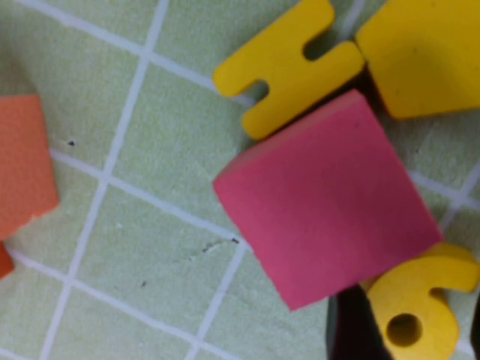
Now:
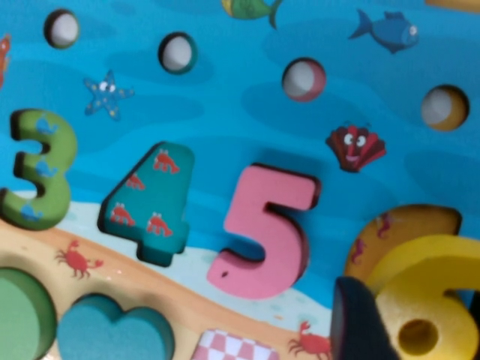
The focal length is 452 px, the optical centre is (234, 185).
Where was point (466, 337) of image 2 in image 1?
moved
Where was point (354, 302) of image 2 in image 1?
on the gripper
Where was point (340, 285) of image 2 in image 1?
on the gripper
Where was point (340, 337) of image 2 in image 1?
on the gripper
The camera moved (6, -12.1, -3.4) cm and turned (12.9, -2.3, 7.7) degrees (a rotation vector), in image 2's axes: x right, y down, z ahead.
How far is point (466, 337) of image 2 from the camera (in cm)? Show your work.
Match in image 1: it moved, so can't triangulate
Depth by eye: about 11.6 cm
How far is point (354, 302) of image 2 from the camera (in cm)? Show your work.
Match in image 1: it moves with the camera, so can't triangulate
Depth by eye: about 9.7 cm
